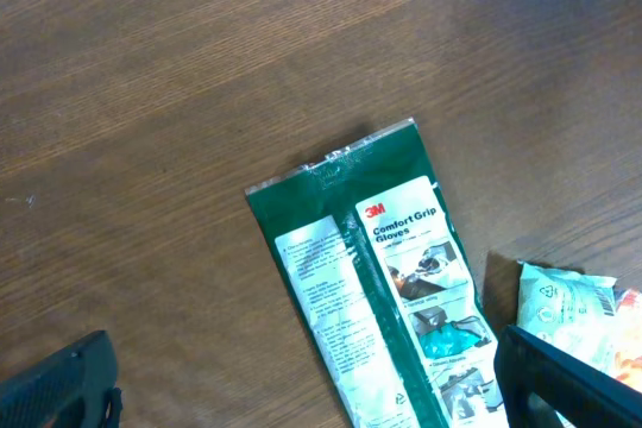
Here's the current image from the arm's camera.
**In the photo, does the green packet at [352, 218] appear to the left of the hand? True or false?**
False.

**What's the range from the camera to the green packet at [352, 218] in inches? Number only.**
12

